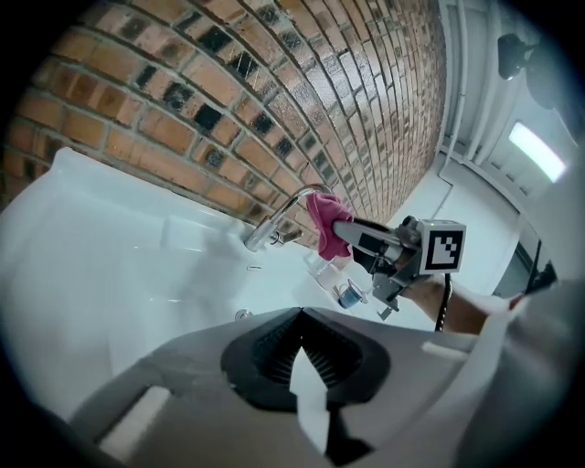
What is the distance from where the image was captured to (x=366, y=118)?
0.353 meters

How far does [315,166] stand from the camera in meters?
0.403

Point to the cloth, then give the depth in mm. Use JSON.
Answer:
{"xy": [326, 218], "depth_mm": 214}

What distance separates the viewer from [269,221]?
360mm

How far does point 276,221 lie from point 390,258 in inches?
11.04

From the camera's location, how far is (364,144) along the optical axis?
434 mm

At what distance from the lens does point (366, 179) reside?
0.591 meters

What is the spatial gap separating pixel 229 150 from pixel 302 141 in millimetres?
186

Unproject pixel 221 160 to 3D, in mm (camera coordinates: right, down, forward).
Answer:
(-158, -165, 256)

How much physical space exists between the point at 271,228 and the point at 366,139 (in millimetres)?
476

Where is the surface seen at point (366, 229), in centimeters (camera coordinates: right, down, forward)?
(9.8, -0.9, 17.8)

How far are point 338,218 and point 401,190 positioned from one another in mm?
1189

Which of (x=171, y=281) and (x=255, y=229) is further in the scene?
(x=255, y=229)

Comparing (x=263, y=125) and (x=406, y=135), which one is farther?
(x=406, y=135)

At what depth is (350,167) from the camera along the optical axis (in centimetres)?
48.3

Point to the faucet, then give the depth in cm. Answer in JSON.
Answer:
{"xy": [279, 215], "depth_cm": 36.0}

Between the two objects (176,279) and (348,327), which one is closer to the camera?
(348,327)

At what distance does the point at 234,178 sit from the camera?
0.300 meters

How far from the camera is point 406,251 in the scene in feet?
0.498
